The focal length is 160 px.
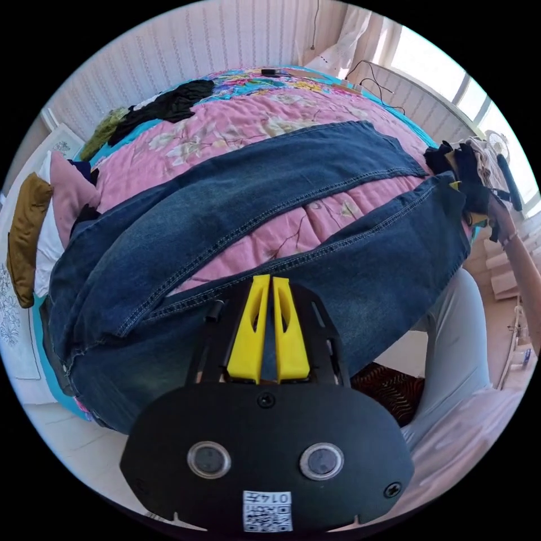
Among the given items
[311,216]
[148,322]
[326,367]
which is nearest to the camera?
[326,367]

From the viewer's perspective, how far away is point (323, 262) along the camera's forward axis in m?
0.186

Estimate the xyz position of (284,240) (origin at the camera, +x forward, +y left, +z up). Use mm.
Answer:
(201, -15, 46)

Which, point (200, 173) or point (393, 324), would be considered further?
point (200, 173)

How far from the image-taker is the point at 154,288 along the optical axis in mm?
164

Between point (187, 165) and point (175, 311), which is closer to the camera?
point (175, 311)

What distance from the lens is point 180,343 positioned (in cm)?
15.9

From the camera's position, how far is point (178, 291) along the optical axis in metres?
0.177

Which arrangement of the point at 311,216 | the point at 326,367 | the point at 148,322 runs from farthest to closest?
1. the point at 311,216
2. the point at 148,322
3. the point at 326,367

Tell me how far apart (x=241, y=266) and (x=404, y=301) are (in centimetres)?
23.1

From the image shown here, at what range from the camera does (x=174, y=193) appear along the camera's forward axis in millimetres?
192

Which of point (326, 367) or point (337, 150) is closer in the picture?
point (326, 367)

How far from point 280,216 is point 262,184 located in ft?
0.199

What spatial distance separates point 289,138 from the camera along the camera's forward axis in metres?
0.247

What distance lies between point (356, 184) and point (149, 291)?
1.146 feet

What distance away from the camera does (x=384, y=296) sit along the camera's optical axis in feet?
0.587

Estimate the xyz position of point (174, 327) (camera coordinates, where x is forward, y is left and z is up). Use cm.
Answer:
(16.1, 11.5, -5.9)

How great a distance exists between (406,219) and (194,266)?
33.8 centimetres

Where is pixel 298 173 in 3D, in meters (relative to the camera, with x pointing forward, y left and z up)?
(0.222, -0.041, 0.165)

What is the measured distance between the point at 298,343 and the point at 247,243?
153 millimetres

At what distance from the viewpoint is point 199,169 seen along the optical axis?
215 millimetres

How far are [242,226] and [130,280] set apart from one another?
0.160 m

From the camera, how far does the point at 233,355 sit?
0.066 m
